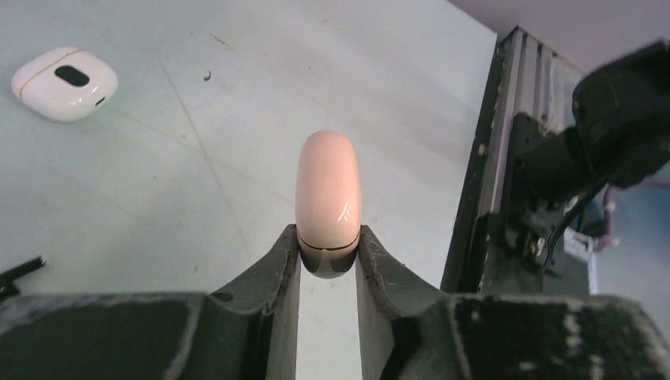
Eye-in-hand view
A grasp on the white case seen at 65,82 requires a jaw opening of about 5.1 centimetres.
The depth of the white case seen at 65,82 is 21.4 centimetres.
